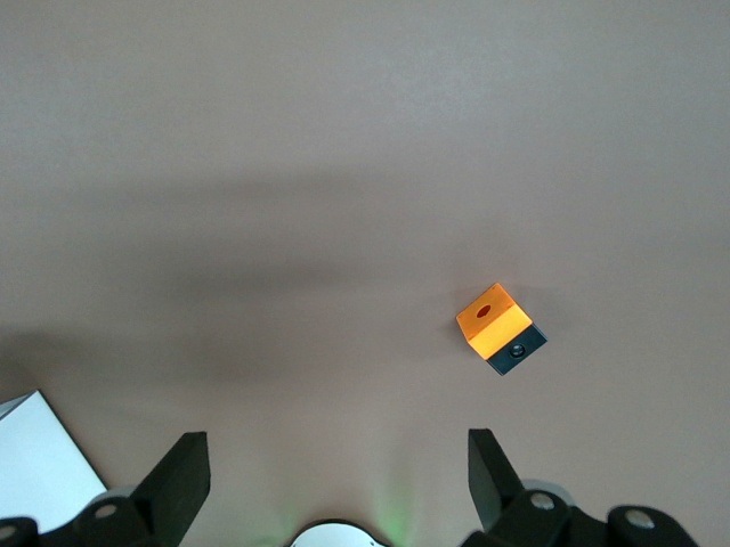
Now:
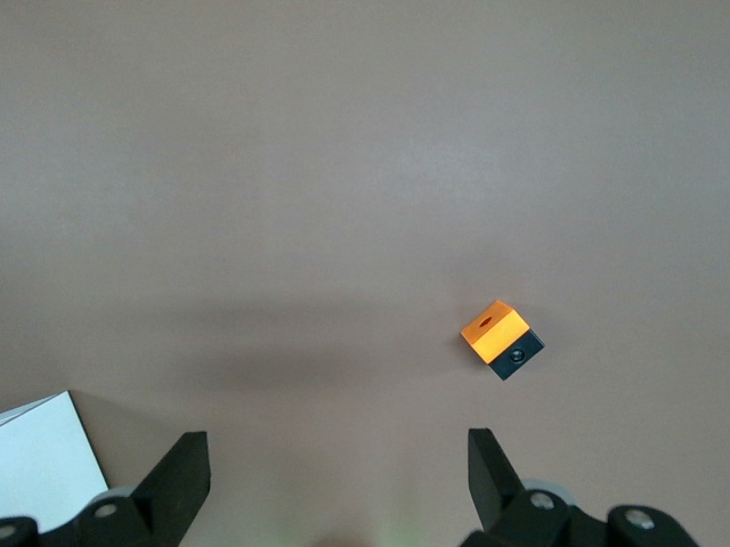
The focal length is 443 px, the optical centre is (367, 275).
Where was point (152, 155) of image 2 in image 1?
[86, 130]
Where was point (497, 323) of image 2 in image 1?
[497, 318]
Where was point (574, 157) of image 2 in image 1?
[593, 118]
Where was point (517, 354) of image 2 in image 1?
[517, 349]
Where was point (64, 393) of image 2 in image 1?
[36, 393]
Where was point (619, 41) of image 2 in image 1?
out of view
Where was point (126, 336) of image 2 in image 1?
[91, 334]
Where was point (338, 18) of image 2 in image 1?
out of view
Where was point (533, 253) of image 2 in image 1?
[538, 231]
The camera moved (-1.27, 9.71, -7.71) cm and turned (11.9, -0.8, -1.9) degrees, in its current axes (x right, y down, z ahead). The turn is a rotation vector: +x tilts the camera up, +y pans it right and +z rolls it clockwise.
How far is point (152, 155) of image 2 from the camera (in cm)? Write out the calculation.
In image 1: (86, 130)
Lens distortion: small
With the camera's turn undone = (86, 130) rotated by (-11.9, 0.8, 1.9) degrees = (110, 219)
Parallax in y = 219 - 155 = 64 px
Pixels from centre = 219 - 275 = -56 px
Depth = (focal length * move down - pixels from centre * move ahead) / parallax = (443 * 9.71 - (-56) * (-7.71)) / 64 = (4301.53 - 431.76) / 64 = 3869.77 / 64 = 60.5 cm
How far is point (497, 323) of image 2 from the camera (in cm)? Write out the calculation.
In image 1: (497, 318)
Lens distortion: small
With the camera's turn undone = (497, 318) rotated by (-11.9, 0.8, 1.9) degrees = (507, 419)
Parallax in y = 419 - 323 = 96 px
Pixels from centre = 419 - 275 = 144 px
Depth = (focal length * move down - pixels from centre * move ahead) / parallax = (443 * 9.71 - 144 * (-7.71)) / 96 = (4301.53 - (-1110.24)) / 96 = 5411.77 / 96 = 56.4 cm
